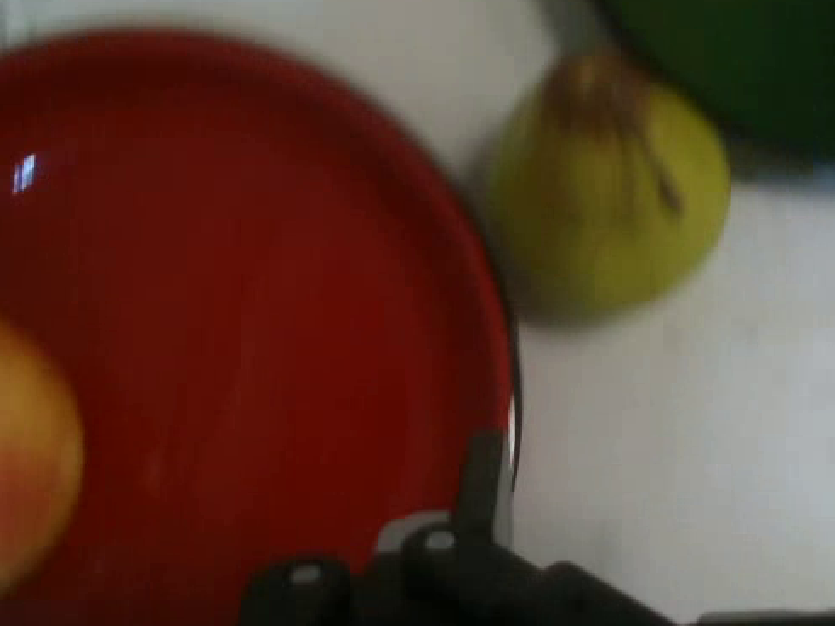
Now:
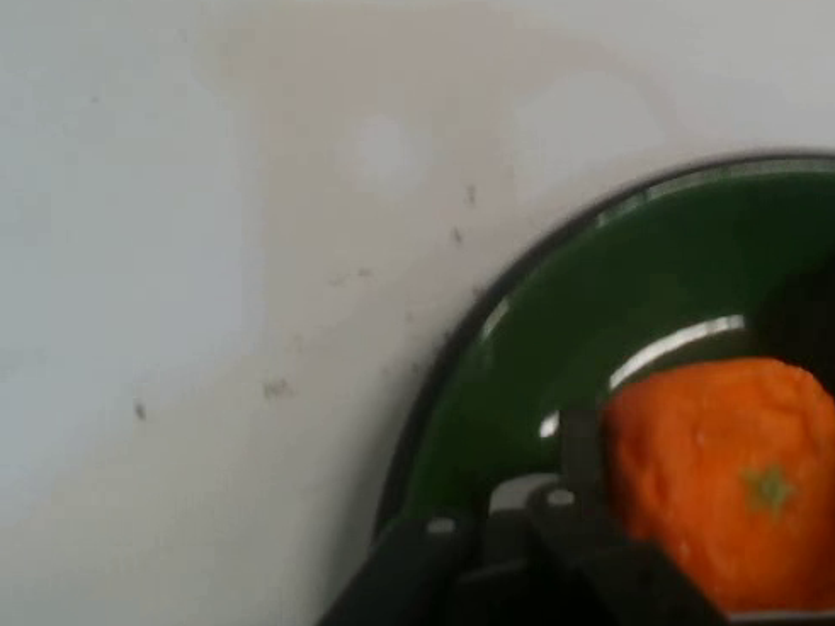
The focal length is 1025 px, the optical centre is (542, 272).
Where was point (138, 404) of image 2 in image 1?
out of view
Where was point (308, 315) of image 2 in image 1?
out of view
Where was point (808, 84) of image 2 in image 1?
out of view
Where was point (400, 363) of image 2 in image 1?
out of view
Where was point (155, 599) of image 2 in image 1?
out of view
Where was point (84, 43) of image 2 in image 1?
out of view
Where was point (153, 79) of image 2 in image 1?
out of view
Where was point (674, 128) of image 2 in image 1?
out of view
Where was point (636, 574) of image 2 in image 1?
on the gripper
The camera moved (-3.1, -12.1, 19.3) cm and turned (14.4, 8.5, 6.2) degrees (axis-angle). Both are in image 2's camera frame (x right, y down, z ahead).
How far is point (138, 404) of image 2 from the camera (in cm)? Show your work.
Match in image 1: out of view, so can't triangulate
Depth ≈ 23.9 cm
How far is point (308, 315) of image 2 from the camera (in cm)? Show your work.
Match in image 1: out of view, so can't triangulate
Depth ≈ 25.6 cm
